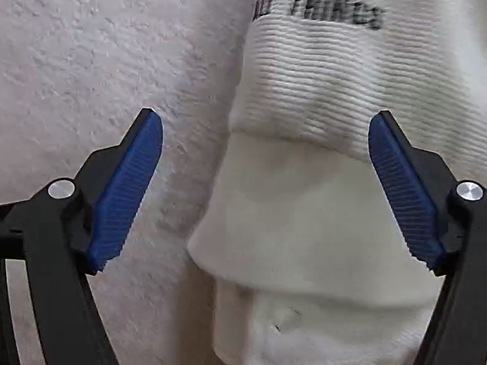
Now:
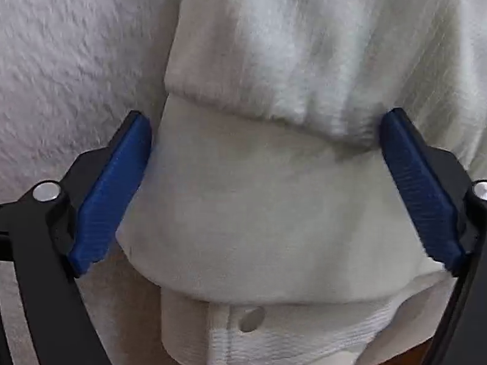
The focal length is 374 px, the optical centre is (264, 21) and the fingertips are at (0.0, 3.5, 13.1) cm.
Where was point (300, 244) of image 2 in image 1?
[330, 245]
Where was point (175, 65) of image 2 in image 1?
[233, 112]
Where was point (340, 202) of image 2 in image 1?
[366, 211]
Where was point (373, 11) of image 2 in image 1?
[381, 54]
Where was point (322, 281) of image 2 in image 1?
[350, 279]
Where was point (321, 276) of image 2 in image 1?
[349, 274]
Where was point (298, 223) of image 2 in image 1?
[328, 227]
